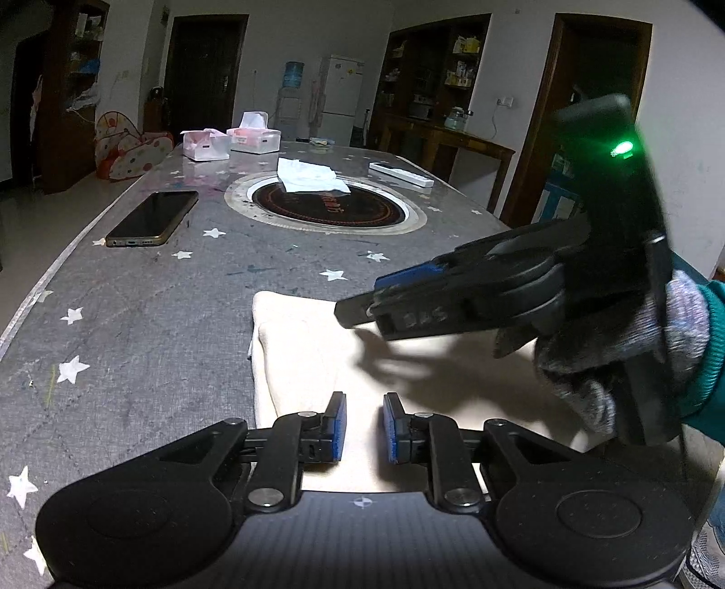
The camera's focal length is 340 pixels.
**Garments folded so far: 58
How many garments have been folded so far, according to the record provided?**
58 garments

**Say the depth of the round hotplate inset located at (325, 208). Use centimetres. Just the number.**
46.5

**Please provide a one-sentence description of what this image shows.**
A black hand-held gripper is positioned over a cream folded garment on a grey table decorated with white stars, with a second gripper visible in the foreground.

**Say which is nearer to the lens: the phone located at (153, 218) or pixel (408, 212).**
phone located at (153, 218)

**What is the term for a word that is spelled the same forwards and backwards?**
Such a word is called a palindrome.

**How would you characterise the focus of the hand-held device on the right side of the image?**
Slightly blurred.

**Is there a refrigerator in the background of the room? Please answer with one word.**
Yes

